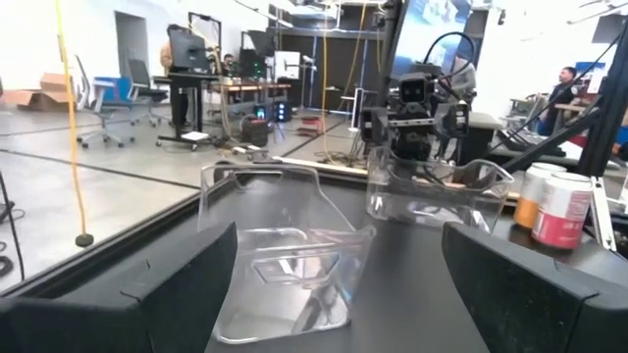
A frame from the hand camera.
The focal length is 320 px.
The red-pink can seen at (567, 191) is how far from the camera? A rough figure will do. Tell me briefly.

I'd estimate 520 mm.

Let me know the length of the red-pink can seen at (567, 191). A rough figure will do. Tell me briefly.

127 mm.

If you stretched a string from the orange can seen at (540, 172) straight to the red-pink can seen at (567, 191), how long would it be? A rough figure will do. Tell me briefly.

My estimate is 73 mm.

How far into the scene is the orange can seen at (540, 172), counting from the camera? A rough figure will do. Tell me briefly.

Its depth is about 585 mm.

